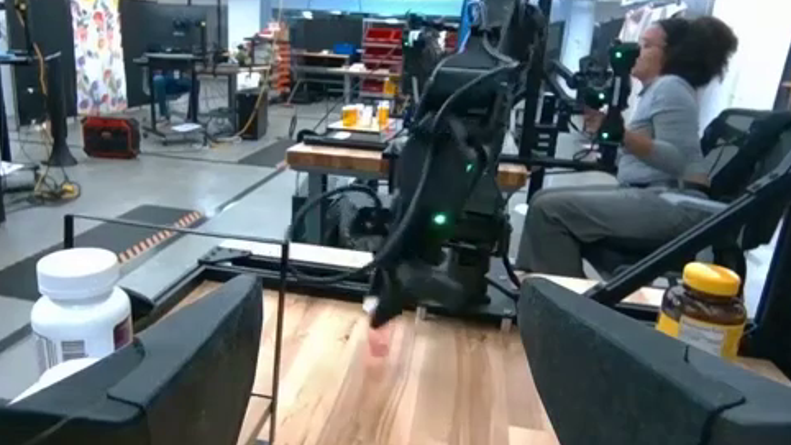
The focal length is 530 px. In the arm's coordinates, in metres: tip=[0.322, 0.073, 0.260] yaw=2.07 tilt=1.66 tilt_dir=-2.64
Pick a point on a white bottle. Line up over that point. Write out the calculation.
White bottle: pixel (81, 311)
Spot straight below the gripper: below the picture
Offset right in the picture ≈ -0.190 m
Offset up in the picture ≈ 0.226 m
Picture right, in the arm's axes = (cos(yaw), sin(yaw)) = (cos(2.07), sin(2.07)) = (-0.479, 0.878)
Picture up, in the arm's axes = (-sin(yaw), cos(yaw)) = (-0.878, -0.479)
Move = offset right × picture right + offset up × picture up = -0.190 × (-0.479, 0.878) + 0.226 × (-0.878, -0.479) = (-0.107, -0.275) m
Goal = tip + move = (0.322, 0.073) + (-0.107, -0.275) = (0.215, -0.202) m
Distance to move = √((-0.107)² + (-0.275)²) = 0.295 m
Lined up already (within 0.02 m)? 0.295 ≥ 0.02, so no
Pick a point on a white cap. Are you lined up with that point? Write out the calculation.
White cap: pixel (77, 271)
Spot straight below the gripper: below the picture
Offset right in the picture ≈ -0.194 m
Offset up in the picture ≈ 0.233 m
Picture right, in the arm's axes = (cos(yaw), sin(yaw)) = (cos(2.07), sin(2.07)) = (-0.479, 0.878)
Picture up, in the arm's axes = (-sin(yaw), cos(yaw)) = (-0.878, -0.479)
Move = offset right × picture right + offset up × picture up = -0.194 × (-0.479, 0.878) + 0.233 × (-0.878, -0.479) = (-0.112, -0.282) m
Goal = tip + move = (0.322, 0.073) + (-0.112, -0.282) = (0.210, -0.209) m
Distance to move = √((-0.112)² + (-0.282)²) = 0.303 m
Lined up (within 0.02 m)? 0.303 ≥ 0.02, so no
